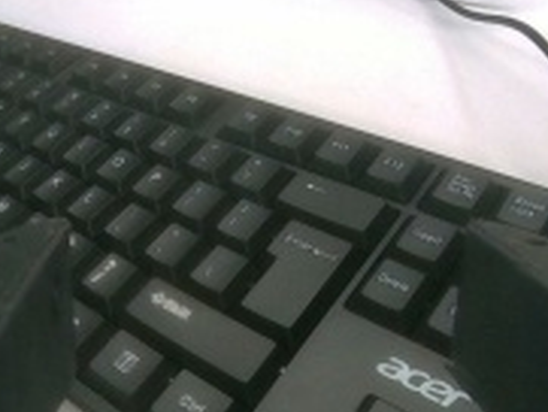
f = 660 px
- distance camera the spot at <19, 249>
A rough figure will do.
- Approx. 7 centimetres.
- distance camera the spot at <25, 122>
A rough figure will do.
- Approx. 26 centimetres.
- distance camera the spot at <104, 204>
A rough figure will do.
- Approx. 22 centimetres.
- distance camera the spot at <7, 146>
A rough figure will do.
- Approx. 25 centimetres.
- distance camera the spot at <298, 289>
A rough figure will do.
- Approx. 18 centimetres.
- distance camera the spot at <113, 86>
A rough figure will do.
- Approx. 27 centimetres.
